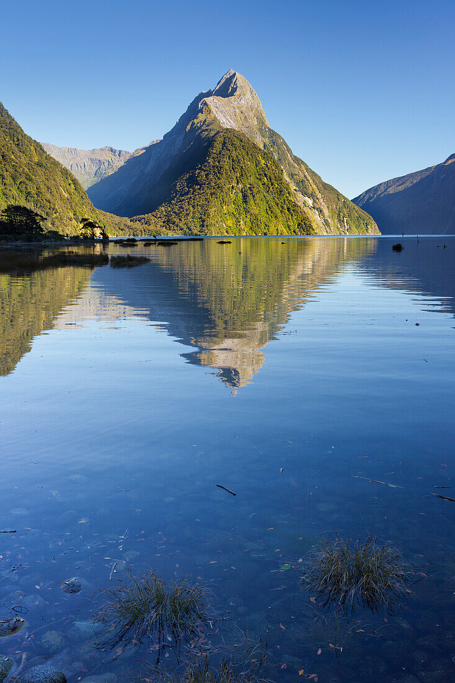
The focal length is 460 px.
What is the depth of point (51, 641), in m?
5.25
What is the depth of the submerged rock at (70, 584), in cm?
607.0
